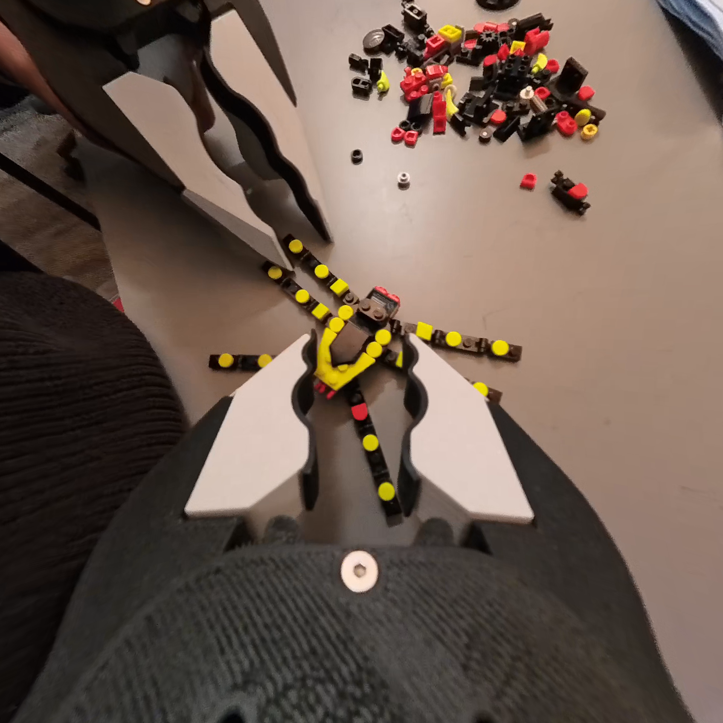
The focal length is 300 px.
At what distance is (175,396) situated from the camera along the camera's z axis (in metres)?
0.182

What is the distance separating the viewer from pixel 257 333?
184 mm

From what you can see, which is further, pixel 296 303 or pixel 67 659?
pixel 296 303

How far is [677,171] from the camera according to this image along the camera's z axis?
17.6cm

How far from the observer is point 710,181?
0.565 ft

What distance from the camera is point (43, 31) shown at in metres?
0.108

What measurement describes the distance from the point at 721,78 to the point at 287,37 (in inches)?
11.31

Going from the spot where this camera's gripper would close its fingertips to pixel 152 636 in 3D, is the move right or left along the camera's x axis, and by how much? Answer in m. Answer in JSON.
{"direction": "left", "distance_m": 0.030}

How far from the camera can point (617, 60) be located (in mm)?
194

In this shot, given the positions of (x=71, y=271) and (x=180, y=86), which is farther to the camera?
(x=71, y=271)

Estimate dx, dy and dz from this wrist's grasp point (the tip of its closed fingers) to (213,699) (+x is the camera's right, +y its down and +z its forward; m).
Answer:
(-0.018, 0.057, -0.115)

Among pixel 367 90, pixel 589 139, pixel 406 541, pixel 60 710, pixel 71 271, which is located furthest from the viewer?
pixel 71 271

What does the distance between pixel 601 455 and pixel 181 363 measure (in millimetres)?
237

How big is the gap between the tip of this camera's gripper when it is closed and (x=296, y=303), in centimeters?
5.6

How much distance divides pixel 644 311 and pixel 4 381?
29.3 centimetres

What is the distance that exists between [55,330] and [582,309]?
0.278 metres

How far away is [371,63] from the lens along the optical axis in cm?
21.0

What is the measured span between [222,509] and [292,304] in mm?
140

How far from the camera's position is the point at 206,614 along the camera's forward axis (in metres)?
0.045

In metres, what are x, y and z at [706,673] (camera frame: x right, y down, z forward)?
(0.147, 0.133, 0.129)

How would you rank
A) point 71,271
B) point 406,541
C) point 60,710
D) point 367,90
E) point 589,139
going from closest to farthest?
point 60,710 → point 406,541 → point 589,139 → point 367,90 → point 71,271

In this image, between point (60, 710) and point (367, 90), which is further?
point (367, 90)

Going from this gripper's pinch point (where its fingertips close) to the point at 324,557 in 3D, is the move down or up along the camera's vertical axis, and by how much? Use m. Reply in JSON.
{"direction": "down", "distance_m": 0.048}

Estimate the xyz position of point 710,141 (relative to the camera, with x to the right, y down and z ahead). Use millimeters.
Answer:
(203, -129, 177)

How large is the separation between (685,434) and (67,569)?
26.9 centimetres

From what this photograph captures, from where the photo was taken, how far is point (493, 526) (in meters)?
0.060

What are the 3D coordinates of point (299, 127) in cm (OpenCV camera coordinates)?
(-3.3, -12.2, 15.8)
